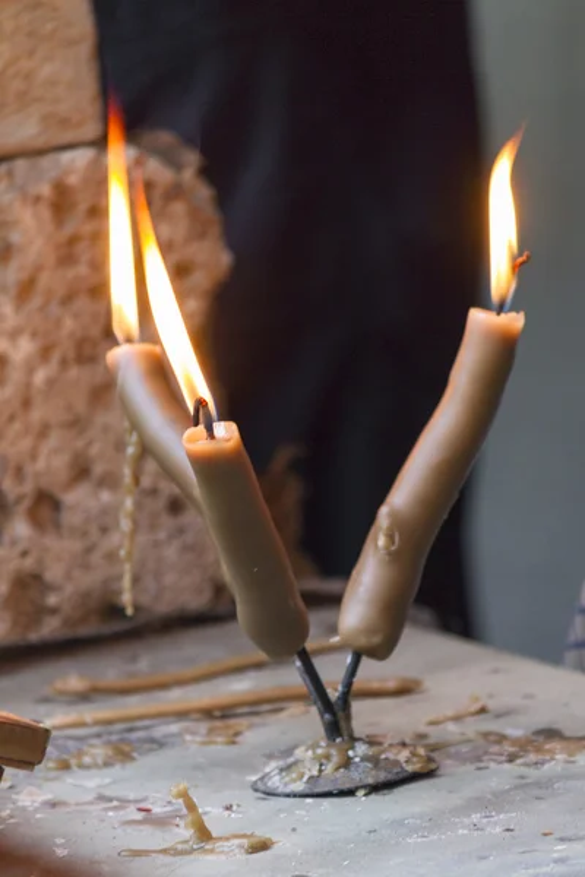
1. Grasp planning: width of the wax drip on candle? Answer in millimetres.
6 millimetres
2. What is the longest measurement of the wax drip on candle? Answer in millimetres.
75 millimetres
3. Give the 3D distance separating the candle holder base @ (344, 769) and the wax residue on table @ (204, 836). Answer in millimetres.
68 millimetres
